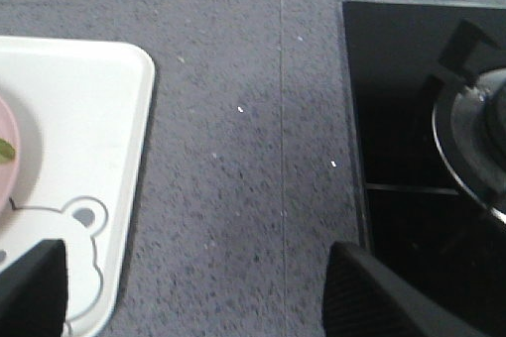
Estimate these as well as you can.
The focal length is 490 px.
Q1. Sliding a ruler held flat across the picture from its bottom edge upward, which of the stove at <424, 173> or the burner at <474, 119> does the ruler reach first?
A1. the stove

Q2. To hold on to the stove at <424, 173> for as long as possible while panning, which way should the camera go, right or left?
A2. right

